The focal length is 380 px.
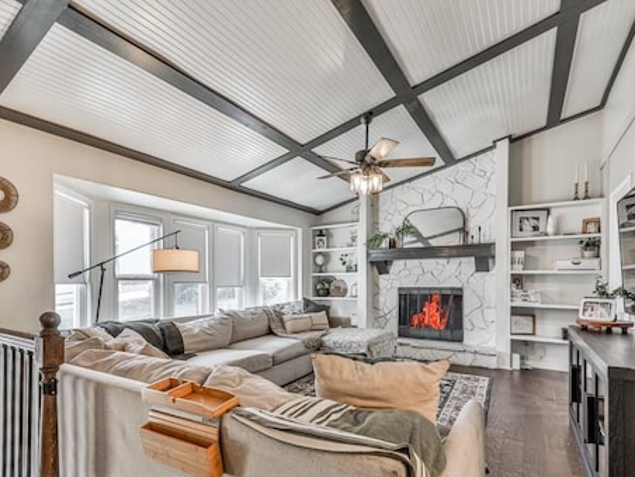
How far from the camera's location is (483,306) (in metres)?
5.47

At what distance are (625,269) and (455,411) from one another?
179cm

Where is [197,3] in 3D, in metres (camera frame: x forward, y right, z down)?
(2.38, -0.72, -1.39)

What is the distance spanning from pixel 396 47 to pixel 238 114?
1.46 m

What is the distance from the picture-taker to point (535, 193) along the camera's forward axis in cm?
536

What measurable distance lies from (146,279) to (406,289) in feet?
12.5

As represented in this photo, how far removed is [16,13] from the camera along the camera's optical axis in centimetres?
214

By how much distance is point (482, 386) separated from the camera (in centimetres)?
419

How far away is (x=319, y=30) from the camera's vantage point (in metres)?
2.82

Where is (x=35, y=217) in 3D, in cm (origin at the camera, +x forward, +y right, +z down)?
(297, -224, -15)

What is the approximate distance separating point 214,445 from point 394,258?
504cm

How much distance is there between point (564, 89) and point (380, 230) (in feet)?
10.2

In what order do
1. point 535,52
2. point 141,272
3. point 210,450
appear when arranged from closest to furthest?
point 210,450, point 535,52, point 141,272

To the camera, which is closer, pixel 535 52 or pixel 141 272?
pixel 535 52

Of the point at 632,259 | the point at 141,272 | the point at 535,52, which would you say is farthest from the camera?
the point at 141,272

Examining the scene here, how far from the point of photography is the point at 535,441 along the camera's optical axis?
2.88 meters

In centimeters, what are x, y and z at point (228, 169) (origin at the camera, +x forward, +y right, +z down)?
(459, -107, -80)

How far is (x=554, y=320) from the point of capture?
5011mm

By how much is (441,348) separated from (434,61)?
3.78 meters

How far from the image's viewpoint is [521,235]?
515cm

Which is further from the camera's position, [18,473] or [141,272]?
[141,272]

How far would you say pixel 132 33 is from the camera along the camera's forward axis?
247 cm
